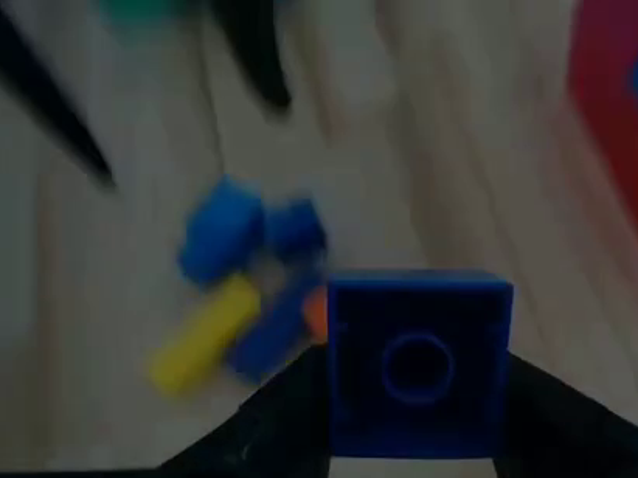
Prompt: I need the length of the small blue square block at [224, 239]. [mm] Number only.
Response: 63

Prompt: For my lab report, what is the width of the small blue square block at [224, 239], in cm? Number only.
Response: 4.4

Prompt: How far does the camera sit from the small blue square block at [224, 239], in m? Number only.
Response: 0.291

